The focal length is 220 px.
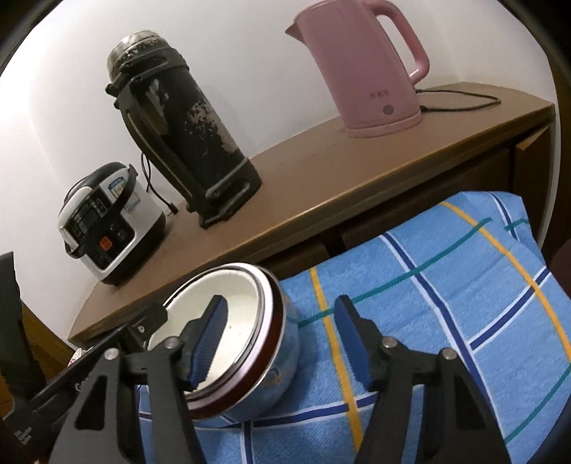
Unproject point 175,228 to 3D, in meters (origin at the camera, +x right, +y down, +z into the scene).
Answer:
(-0.211, -0.032, 0.410)

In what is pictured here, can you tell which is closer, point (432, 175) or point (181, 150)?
point (432, 175)

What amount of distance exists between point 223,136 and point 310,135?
0.25 meters

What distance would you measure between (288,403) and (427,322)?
111 mm

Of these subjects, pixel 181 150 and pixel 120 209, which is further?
pixel 120 209

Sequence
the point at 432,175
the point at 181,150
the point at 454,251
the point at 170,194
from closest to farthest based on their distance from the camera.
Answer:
the point at 454,251
the point at 432,175
the point at 181,150
the point at 170,194

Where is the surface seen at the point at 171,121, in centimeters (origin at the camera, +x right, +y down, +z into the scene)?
(-13.6, -15.5, 22.1)

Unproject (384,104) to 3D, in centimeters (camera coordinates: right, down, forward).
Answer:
(14.7, -19.4, 23.3)

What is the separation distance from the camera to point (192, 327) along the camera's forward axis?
87mm

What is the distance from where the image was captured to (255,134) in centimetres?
51.7

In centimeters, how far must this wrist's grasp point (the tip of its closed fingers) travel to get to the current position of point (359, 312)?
6.5

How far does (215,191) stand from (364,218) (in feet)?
0.61

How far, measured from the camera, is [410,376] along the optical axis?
0.177 ft

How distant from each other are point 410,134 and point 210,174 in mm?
277

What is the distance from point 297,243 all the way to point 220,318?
0.455ft

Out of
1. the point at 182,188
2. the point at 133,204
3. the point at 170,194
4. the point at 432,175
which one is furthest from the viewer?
the point at 170,194

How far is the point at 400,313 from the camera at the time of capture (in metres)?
0.13

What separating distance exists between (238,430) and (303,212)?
20.0 centimetres

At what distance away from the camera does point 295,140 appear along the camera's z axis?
47.6cm

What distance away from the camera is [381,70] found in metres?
0.21

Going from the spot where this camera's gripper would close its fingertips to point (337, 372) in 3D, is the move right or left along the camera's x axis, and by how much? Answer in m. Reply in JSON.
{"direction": "right", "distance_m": 0.038}

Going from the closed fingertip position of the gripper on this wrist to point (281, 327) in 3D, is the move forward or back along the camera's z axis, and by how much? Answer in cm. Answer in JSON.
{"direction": "back", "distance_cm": 2.1}

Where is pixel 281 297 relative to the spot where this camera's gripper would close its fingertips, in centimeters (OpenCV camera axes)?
(0.0, -0.6, -0.6)

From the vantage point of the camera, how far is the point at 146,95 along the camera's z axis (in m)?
0.19

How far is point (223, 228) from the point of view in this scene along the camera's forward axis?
0.28 metres

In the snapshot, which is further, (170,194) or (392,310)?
(170,194)

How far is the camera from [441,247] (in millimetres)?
148
